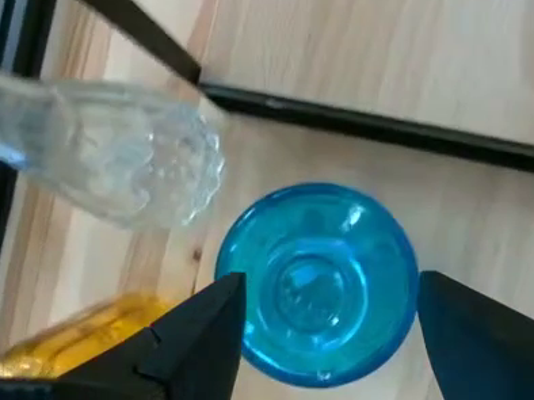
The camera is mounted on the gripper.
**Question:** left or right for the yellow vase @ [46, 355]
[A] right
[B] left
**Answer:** [B] left

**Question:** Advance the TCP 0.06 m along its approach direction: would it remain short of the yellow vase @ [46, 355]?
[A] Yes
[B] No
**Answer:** [B] No

